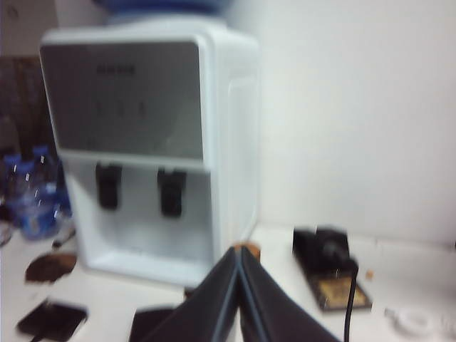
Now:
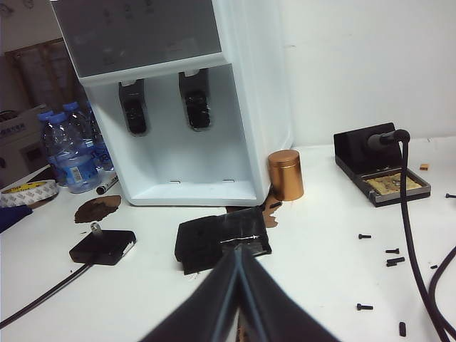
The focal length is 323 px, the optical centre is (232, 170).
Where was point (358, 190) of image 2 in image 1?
[309, 291]
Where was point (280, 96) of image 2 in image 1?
[250, 184]
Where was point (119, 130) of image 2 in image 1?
[88, 199]
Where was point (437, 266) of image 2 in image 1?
out of view
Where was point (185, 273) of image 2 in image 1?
out of view
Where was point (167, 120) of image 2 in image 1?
[139, 198]
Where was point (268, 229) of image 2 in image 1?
hidden
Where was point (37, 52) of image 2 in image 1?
[12, 64]
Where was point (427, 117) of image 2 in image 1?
[376, 220]
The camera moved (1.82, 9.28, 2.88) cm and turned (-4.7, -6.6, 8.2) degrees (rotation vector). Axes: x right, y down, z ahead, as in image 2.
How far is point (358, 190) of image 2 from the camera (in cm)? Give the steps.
Same point in image 1: (309, 291)
Lens distortion: small
Without the rotation = (309, 291) rotated by (4.7, 6.6, -8.2) degrees = (362, 251)
Parallax in y = 251 − 190 = 61 px
Pixels from centre = 251 − 170 = 81 px
Depth = (focal length × move down − pixels from centre × move ahead) / parallax = (323 × 9.28 − 81 × 2.88) / 61 = (2997.44 − 233.28) / 61 = 2764.16 / 61 = 45.3 cm
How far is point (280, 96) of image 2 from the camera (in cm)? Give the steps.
Same point in image 1: (250, 184)
Lens distortion: small
Without the rotation = (250, 184) rotated by (4.7, 6.6, -8.2) degrees = (288, 152)
Parallax in y = 152 − 96 = 56 px
Pixels from centre = 152 − 170 = -18 px
Depth = (focal length × move down − pixels from centre × move ahead) / parallax = (323 × 9.28 − (-18) × 2.88) / 56 = (2997.44 − (-51.84)) / 56 = 3049.28 / 56 = 54.5 cm
